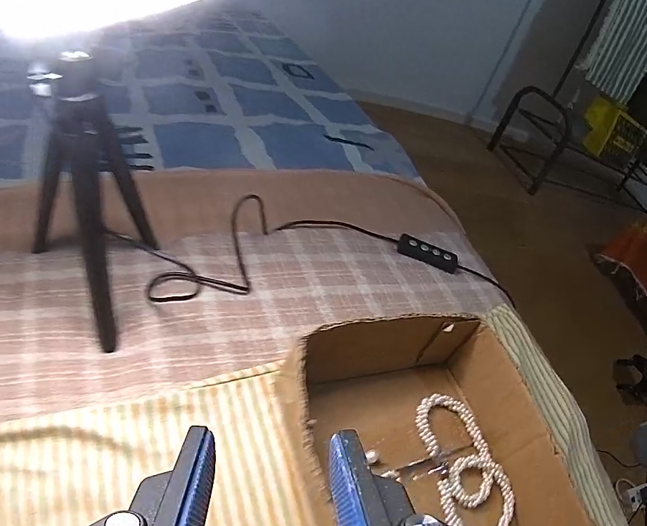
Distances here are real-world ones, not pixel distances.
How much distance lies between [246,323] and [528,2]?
207.0cm

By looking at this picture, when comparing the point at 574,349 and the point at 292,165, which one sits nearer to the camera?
the point at 292,165

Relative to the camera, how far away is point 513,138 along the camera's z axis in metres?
2.157

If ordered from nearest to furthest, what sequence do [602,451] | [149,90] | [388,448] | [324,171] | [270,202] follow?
[388,448] → [270,202] → [324,171] → [149,90] → [602,451]

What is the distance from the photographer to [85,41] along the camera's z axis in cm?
20.6

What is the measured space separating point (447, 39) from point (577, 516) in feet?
6.187

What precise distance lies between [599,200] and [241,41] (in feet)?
6.787

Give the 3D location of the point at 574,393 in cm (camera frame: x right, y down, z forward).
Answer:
(62.9, 29.1, 93.2)

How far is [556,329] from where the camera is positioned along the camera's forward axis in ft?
3.599

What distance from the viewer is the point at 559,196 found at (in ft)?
6.030

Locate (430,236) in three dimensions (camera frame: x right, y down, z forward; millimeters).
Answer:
(126, -33, 515)

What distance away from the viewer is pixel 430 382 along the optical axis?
0.345m

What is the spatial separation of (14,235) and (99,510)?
261mm

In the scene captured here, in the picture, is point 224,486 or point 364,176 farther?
point 364,176

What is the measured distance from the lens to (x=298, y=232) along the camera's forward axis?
1.452 feet

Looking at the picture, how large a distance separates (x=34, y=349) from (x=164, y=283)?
0.120 m

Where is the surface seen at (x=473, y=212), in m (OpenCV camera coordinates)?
(0.493, -0.176, 1.396)

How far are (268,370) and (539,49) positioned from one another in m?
2.218

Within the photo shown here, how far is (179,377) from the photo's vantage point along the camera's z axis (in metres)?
0.289

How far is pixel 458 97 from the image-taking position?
1948 mm

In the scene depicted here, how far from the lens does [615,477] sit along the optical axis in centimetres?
77.2

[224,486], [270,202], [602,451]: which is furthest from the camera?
[602,451]

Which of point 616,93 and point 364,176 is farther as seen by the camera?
point 616,93
